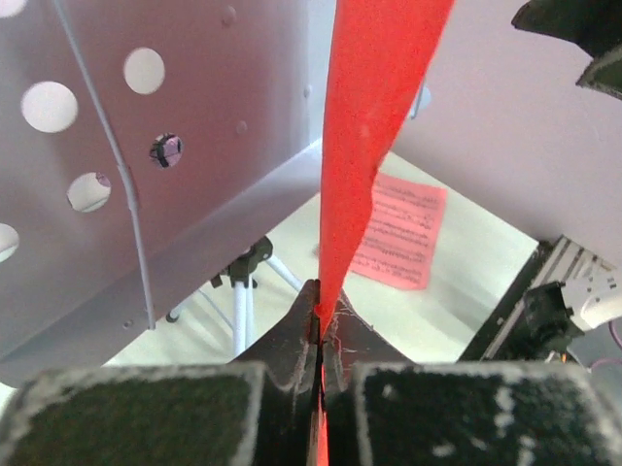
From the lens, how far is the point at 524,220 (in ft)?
3.02

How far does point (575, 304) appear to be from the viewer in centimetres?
57.5

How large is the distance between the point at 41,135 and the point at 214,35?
91 mm

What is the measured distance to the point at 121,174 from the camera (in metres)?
0.20

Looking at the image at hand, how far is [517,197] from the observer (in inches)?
35.67

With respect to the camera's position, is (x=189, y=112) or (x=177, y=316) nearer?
(x=189, y=112)

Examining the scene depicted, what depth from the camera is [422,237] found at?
851 millimetres

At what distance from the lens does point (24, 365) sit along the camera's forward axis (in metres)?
0.20

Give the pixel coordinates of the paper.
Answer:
[380,97]

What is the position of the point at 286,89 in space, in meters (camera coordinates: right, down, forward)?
(-0.015, -0.091, 0.267)

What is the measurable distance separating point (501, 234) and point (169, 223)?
2.639 ft

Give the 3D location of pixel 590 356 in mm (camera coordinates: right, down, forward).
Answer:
(492, 218, 707)

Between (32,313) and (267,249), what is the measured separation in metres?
0.25

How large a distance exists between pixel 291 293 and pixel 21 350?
55.5 cm

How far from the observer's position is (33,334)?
0.668ft

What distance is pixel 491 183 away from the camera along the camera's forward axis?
0.93 metres

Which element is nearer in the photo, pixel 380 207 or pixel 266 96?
pixel 266 96

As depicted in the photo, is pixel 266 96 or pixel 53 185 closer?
pixel 53 185
